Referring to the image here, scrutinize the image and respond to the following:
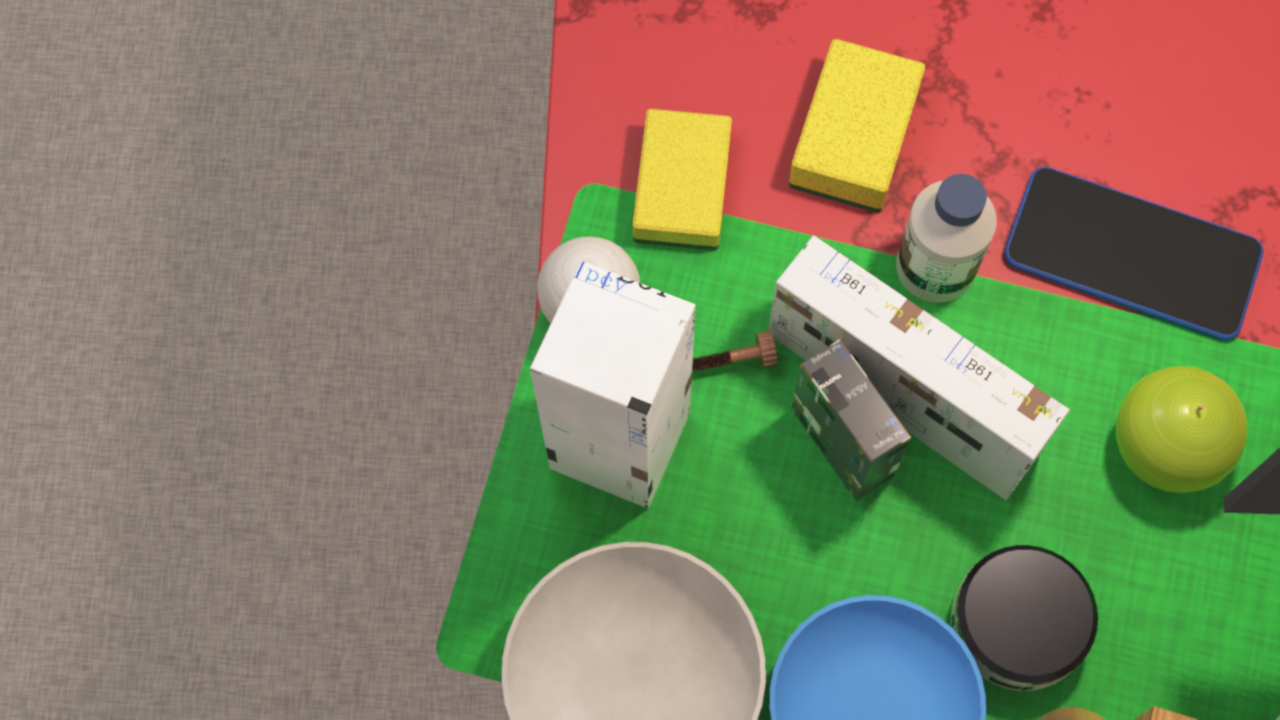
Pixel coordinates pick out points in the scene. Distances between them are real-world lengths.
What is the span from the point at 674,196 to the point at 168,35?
1351mm

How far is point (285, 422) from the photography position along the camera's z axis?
2156 millimetres

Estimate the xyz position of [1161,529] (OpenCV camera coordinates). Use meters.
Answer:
(0.330, 0.107, 1.137)

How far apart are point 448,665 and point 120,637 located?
1.079 meters

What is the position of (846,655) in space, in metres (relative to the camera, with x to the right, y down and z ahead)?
(0.127, 0.182, 1.107)

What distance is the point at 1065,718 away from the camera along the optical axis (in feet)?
3.254

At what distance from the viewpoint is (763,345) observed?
3.796 feet

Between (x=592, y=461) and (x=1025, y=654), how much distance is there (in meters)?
0.284

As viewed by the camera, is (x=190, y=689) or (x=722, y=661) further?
(x=190, y=689)

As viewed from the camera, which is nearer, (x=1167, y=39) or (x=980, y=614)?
(x=980, y=614)

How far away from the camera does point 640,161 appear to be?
123.0 centimetres

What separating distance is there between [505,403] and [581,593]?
41.85 inches

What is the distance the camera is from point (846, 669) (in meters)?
1.104

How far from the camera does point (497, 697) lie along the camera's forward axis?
204.1cm

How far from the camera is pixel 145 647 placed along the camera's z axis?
2065 mm

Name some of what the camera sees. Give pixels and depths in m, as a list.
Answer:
- bolt [742,355]: 1.162 m
- phone [1134,253]: 1.193 m

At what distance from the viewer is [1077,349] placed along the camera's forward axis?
1.179 m
